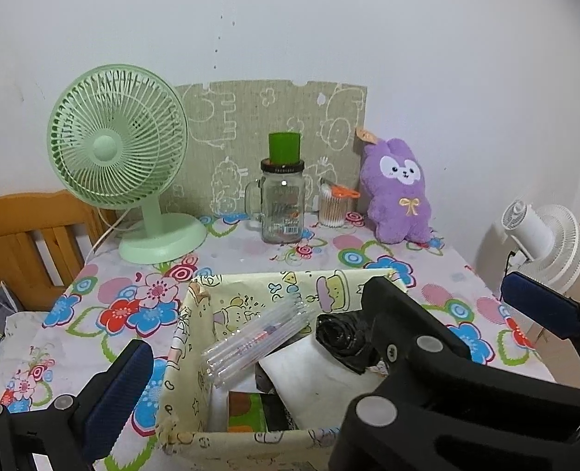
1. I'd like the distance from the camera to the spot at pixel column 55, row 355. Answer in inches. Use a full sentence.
The range from the camera to the spot at pixel column 55, row 355 is 9.6 inches.
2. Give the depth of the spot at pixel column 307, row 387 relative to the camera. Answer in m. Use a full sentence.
Measured from the camera, the spot at pixel column 307, row 387 is 0.192 meters away.
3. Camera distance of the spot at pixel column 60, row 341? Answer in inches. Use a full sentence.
The spot at pixel column 60, row 341 sits 10.4 inches from the camera.
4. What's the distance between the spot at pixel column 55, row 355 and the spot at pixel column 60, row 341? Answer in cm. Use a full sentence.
The 3D distance between the spot at pixel column 55, row 355 and the spot at pixel column 60, row 341 comes to 2.4 centimeters.
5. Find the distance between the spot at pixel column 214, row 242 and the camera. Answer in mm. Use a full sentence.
The spot at pixel column 214, row 242 is at a depth of 499 millimeters.
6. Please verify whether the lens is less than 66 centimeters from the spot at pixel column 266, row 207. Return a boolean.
true
